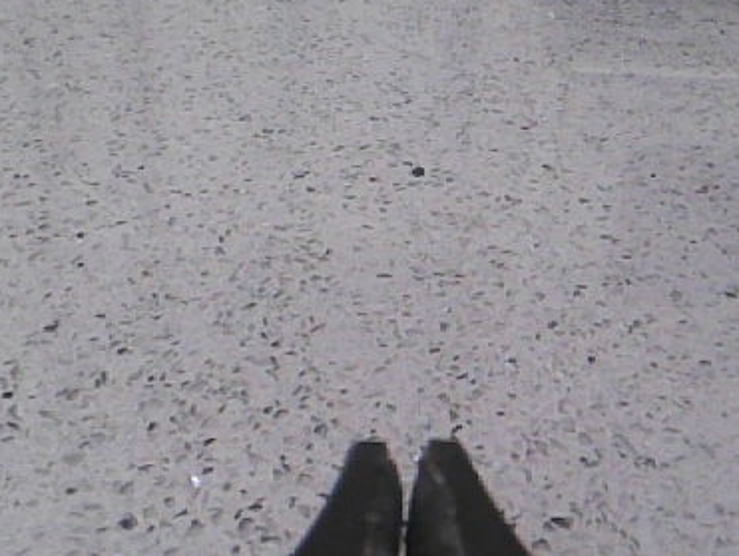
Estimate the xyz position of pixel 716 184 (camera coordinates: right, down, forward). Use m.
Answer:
(0.093, -0.025, 0.260)

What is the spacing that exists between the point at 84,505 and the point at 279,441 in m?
0.035

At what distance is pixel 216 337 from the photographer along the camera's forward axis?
0.205 m

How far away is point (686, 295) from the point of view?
0.222 m

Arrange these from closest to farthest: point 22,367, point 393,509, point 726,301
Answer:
point 393,509, point 22,367, point 726,301

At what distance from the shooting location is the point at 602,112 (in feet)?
0.958

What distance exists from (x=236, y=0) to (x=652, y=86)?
0.490 ft

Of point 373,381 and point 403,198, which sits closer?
point 373,381

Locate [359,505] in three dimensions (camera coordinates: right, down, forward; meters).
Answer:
(-0.001, 0.022, 0.095)

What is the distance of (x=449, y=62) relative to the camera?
1.040 ft

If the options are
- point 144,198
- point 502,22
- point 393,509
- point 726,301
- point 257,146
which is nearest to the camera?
point 393,509

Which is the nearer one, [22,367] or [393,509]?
[393,509]

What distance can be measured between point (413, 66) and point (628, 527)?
7.28 inches

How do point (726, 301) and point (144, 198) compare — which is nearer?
point (726, 301)

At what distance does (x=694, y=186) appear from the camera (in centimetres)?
25.9

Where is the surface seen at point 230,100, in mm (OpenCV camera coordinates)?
(-41, -52, 289)

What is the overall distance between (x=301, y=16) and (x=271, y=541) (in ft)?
0.732

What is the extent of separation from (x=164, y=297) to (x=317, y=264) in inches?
1.39

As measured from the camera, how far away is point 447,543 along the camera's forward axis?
8.9 cm

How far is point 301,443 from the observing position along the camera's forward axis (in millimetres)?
183

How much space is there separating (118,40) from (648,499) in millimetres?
227

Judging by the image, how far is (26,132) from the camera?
0.881 feet

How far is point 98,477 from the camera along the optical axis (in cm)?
17.5
